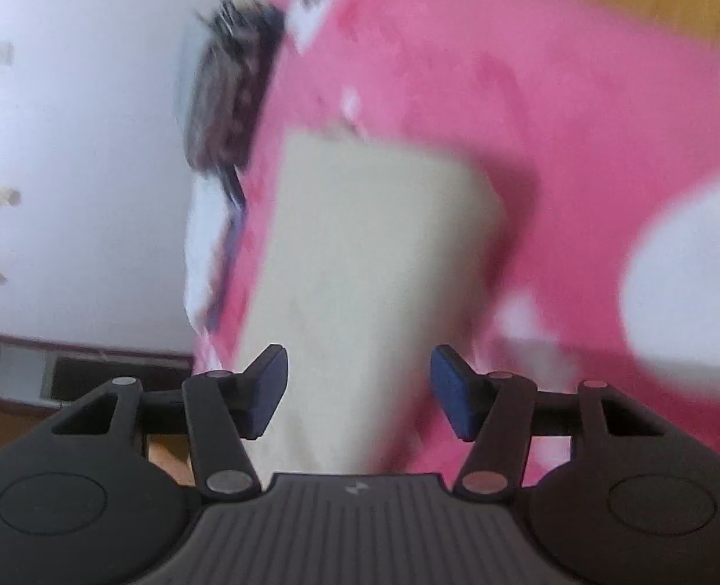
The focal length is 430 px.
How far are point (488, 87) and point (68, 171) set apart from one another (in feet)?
5.755

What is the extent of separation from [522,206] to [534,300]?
4.2cm

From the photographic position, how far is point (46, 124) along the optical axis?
123.4cm

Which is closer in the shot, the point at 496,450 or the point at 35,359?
the point at 496,450

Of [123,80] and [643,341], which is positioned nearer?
[643,341]

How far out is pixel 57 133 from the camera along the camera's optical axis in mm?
1276

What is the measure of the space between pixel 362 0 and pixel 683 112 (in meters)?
0.317

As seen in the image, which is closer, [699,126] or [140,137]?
[699,126]

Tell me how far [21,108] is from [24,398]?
1.942 m

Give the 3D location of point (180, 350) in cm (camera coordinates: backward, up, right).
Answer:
(-220.1, -32.7, -97.6)

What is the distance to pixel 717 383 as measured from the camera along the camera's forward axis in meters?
0.098

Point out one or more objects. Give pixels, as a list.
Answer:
- cloth (378,255)

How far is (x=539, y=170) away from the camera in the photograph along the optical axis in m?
0.170

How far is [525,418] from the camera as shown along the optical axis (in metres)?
0.078

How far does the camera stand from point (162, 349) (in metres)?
2.181

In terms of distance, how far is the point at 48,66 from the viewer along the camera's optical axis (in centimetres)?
109.7

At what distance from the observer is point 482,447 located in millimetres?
70

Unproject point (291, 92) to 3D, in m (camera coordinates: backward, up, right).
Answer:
(-0.492, 0.247, -0.085)
